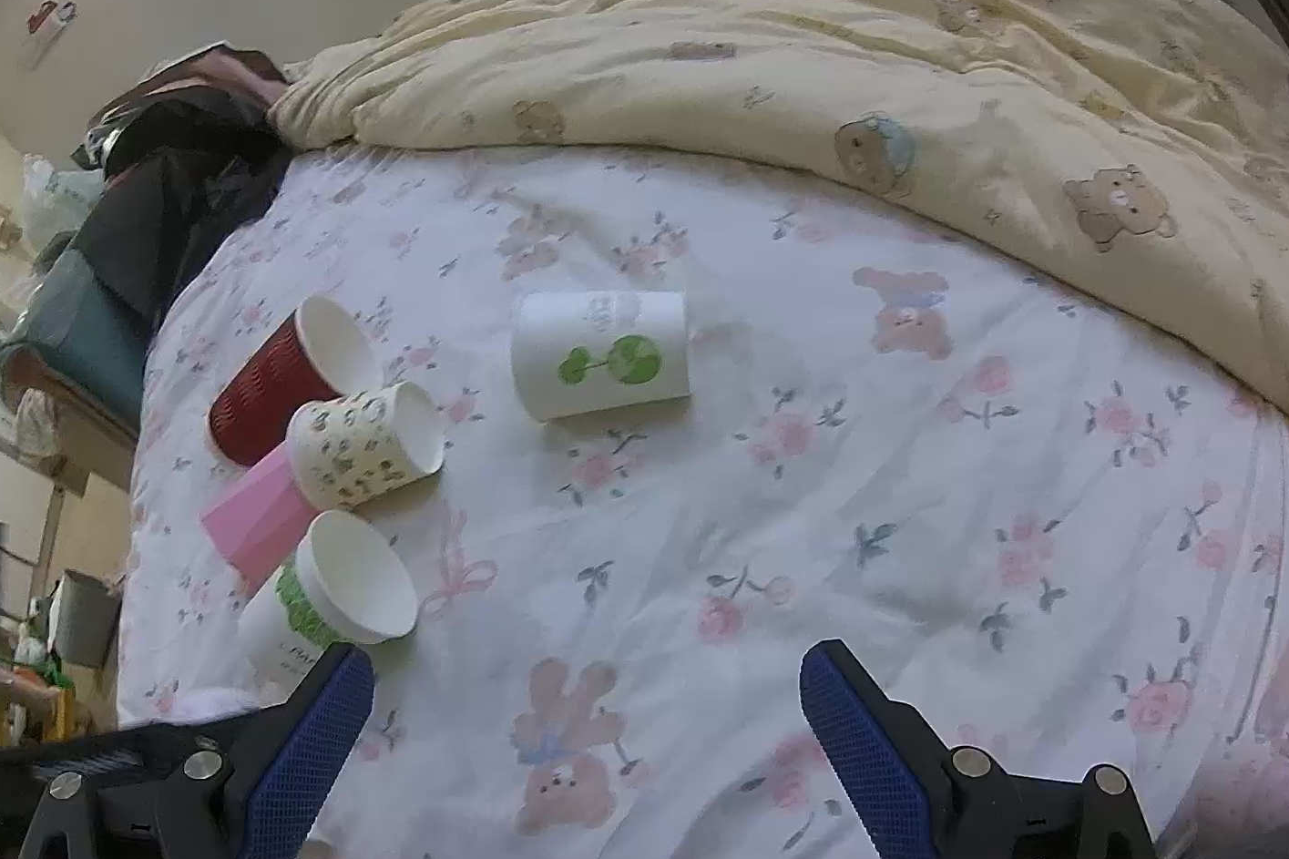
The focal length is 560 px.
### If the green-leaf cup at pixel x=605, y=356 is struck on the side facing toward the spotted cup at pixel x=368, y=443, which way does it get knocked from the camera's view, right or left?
right

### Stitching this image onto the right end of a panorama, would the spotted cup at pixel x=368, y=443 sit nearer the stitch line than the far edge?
yes

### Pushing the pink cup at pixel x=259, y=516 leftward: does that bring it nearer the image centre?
no

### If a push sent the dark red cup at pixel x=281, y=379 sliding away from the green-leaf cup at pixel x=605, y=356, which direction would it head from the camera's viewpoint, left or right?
left

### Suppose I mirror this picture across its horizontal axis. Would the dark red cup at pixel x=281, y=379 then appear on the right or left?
left

